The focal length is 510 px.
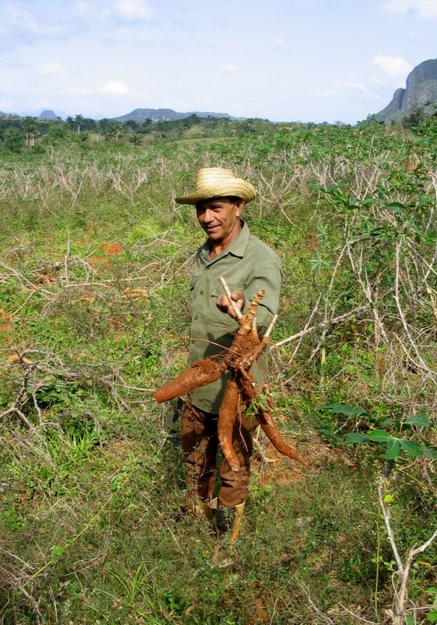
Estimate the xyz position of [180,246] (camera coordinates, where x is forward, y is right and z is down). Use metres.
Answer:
(5.90, -0.43, -0.76)

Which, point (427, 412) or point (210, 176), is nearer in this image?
point (210, 176)

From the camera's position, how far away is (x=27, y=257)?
668cm

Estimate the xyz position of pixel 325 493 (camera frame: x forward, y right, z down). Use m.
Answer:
(2.58, 0.54, 0.91)

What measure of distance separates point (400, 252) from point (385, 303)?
43 cm

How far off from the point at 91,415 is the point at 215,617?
150 cm

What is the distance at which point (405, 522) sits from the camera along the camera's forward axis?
87.0 inches

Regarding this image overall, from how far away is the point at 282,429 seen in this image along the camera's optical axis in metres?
3.26

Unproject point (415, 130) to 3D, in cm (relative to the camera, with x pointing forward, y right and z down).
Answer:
(424, 163, -150)

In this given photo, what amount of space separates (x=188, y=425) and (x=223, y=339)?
1.53ft

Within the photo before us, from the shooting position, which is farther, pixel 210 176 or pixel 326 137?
pixel 326 137

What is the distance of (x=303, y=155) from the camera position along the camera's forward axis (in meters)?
9.36

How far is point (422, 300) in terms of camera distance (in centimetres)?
333

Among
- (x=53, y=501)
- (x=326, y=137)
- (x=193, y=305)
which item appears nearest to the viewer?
(x=193, y=305)

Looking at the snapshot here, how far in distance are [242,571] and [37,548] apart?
884mm

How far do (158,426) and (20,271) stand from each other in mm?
3661

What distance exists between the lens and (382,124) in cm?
665

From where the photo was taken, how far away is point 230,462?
202cm

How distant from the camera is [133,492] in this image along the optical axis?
2.58 meters

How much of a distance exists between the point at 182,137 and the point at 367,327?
4418 centimetres

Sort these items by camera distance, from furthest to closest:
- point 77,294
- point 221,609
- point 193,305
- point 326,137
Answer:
point 326,137 > point 77,294 > point 193,305 > point 221,609

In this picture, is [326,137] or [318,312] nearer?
[318,312]

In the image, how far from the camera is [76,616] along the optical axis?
1946 millimetres
